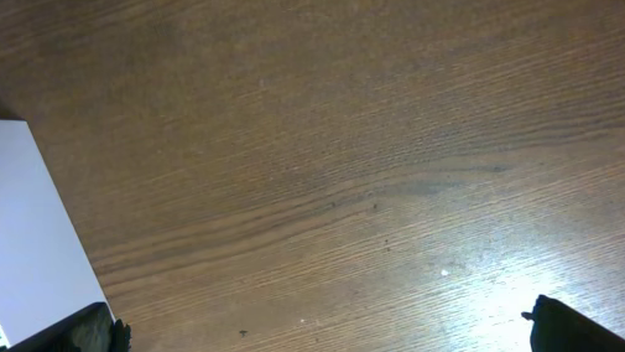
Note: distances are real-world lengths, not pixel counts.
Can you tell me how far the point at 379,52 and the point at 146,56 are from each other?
159mm

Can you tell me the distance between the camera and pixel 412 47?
0.907ft

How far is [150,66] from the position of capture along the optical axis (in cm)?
27.2

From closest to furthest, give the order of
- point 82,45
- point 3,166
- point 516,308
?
point 3,166 → point 82,45 → point 516,308

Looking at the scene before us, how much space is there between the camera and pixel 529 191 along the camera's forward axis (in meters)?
0.29

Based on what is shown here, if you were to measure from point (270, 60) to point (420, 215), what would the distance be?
0.15m

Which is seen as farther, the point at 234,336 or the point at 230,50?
the point at 234,336

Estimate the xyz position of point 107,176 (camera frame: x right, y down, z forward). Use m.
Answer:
(-0.144, 0.000, 0.278)

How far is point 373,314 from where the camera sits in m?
0.29

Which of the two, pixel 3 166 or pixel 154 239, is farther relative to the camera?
pixel 154 239

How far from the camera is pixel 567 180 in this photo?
0.950ft

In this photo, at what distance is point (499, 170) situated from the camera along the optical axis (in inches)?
11.30

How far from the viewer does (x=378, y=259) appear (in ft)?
0.95

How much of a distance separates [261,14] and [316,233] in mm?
156

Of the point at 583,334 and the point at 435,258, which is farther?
the point at 435,258

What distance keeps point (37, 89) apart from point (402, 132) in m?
0.25

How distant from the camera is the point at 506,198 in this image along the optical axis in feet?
0.95

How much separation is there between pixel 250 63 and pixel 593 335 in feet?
0.81

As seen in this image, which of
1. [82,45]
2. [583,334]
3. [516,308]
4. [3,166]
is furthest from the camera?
[516,308]

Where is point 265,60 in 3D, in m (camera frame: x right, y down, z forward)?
(-0.032, -0.079, 0.274)

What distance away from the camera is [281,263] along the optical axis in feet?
0.95

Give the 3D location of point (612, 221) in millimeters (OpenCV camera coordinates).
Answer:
(219, 33, 294)

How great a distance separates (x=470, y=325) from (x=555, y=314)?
240 millimetres
